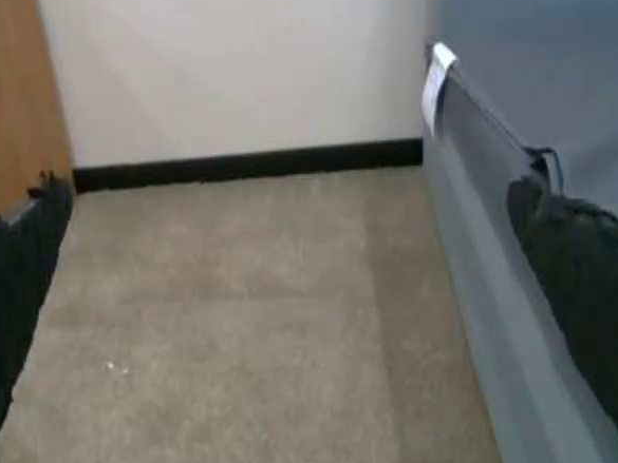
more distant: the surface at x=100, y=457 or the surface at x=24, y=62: The surface at x=24, y=62
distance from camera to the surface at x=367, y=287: 90.7 cm
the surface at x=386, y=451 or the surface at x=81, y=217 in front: The surface at x=386, y=451
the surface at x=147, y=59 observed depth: 110.0 cm
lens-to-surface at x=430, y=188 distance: 99.2 cm
